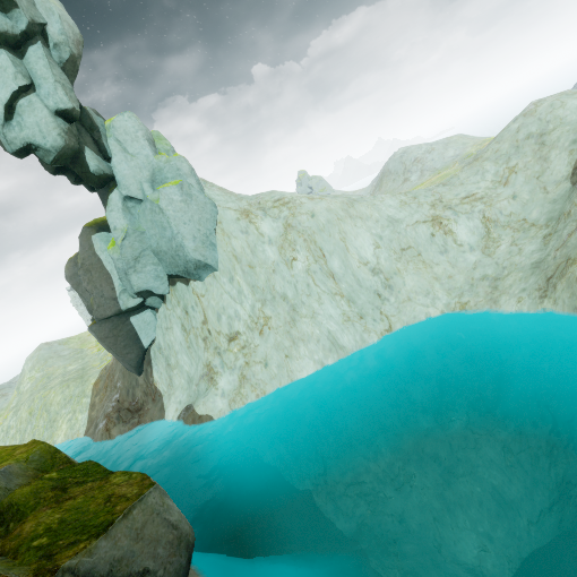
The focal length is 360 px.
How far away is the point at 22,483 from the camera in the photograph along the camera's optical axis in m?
10.5

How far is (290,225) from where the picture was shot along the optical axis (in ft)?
79.2

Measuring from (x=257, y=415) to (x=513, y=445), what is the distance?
507 inches

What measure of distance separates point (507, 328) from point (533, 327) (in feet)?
3.72

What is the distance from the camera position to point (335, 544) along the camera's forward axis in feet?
52.6

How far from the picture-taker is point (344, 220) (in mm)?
23857

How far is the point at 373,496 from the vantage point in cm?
1782

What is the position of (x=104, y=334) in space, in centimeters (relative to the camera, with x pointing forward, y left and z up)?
(2668, 1377, -343)

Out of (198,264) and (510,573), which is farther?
(198,264)

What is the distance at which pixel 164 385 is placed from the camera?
1050 inches

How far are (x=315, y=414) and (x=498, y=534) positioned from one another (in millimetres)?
9771

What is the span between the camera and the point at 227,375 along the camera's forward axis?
23.0 m

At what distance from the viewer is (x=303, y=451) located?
19.9 meters

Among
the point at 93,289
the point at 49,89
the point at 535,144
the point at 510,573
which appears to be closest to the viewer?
the point at 510,573

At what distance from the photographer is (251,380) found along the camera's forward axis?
22.2 m

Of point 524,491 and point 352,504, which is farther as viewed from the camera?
point 352,504

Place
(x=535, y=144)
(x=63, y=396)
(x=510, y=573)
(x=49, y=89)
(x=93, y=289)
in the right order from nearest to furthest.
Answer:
(x=510, y=573) < (x=49, y=89) < (x=535, y=144) < (x=93, y=289) < (x=63, y=396)

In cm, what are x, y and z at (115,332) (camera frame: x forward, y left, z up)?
(2676, 1295, -327)

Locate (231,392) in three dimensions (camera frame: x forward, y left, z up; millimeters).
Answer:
(22342, 3595, -6451)

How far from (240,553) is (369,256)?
1784 cm

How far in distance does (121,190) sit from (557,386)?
25.6 metres

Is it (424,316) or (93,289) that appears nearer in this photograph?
(424,316)

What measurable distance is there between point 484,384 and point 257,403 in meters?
12.3
